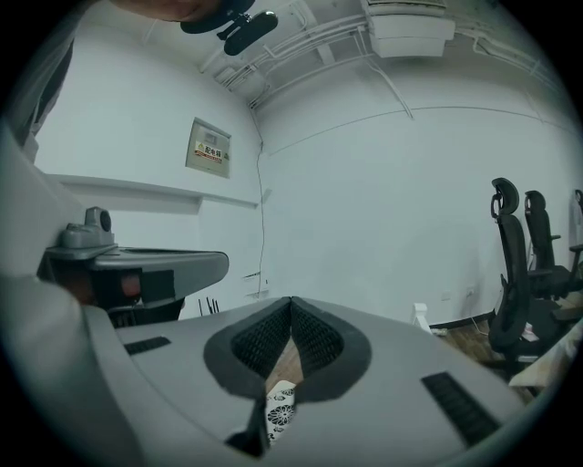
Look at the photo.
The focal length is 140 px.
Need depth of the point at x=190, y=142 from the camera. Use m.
About 0.855 metres.
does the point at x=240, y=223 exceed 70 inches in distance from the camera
No.
